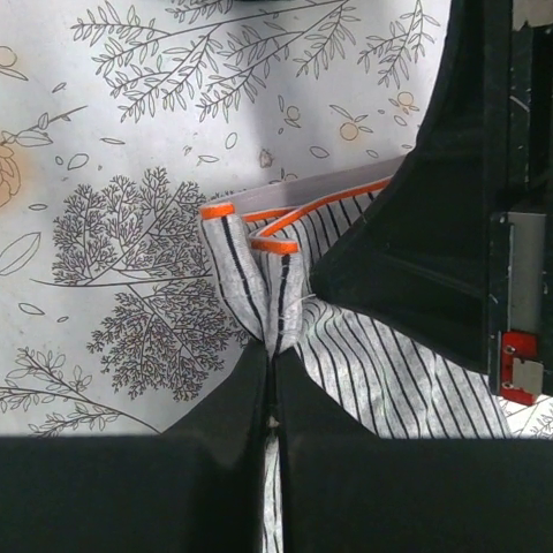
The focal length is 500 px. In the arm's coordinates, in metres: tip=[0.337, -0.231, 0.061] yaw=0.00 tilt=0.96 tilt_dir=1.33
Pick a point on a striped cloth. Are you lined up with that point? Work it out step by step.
Striped cloth: pixel (413, 396)
Going straight down, the gripper lands at: (233, 334)
Error right in the image ≈ 0.079 m
Error up in the image ≈ -0.028 m
Image right, in the arm's axes = (cos(yaw), sin(yaw)) = (cos(0.00), sin(0.00)) = (1.000, 0.000)
Image up, in the arm's axes = (-sin(yaw), cos(yaw)) = (0.000, 1.000)
Move = error right × image right + error up × image up = 0.079 × (1.000, 0.000) + (-0.028) × (0.000, 1.000) = (0.079, -0.028) m
New position = tip + move = (0.337, -0.231) + (0.079, -0.028) = (0.416, -0.259) m
Distance to move = √(0.079² + (-0.028)²) = 0.084 m
Lined up (within 0.02 m)? 0.084 ≥ 0.02, so no
